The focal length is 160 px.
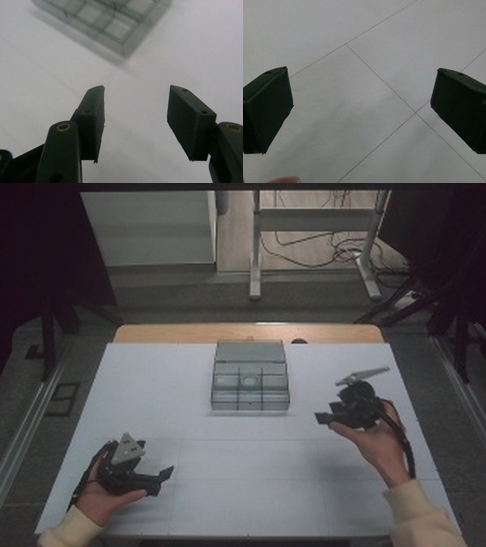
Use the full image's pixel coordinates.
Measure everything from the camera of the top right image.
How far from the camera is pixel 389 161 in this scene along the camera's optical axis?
118 mm

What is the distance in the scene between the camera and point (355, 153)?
4.64 inches

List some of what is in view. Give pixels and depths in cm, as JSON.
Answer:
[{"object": "table", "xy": [349, 34], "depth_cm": 17.0}]

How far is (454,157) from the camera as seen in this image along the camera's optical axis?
12.3 centimetres

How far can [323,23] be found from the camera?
0.175m

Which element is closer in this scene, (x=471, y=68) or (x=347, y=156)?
(x=347, y=156)

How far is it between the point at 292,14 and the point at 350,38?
0.248ft

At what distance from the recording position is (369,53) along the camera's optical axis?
0.526 feet

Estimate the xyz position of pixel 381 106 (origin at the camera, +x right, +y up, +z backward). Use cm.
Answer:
(1.4, -1.2, -13.6)

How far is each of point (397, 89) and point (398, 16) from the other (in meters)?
0.092

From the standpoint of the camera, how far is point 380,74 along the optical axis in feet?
0.493

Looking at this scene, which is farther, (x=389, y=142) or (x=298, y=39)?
(x=298, y=39)

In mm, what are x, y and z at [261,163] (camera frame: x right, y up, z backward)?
(-72, -50, -109)

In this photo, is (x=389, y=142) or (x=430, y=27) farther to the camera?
(x=430, y=27)

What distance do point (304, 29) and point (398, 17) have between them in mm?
103

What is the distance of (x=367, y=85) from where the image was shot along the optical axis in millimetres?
144

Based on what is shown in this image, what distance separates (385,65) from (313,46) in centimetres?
7.4

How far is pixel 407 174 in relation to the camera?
11.5 centimetres
